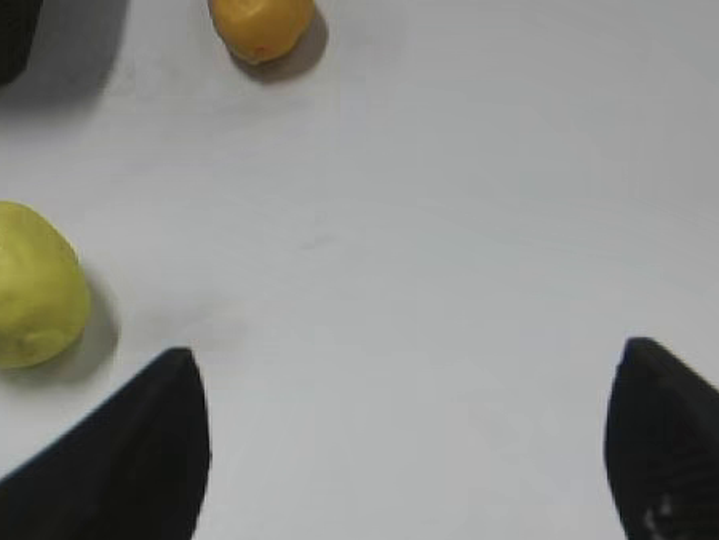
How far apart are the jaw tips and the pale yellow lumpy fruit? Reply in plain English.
The distance separating the pale yellow lumpy fruit from the fingertips is 0.258 metres.
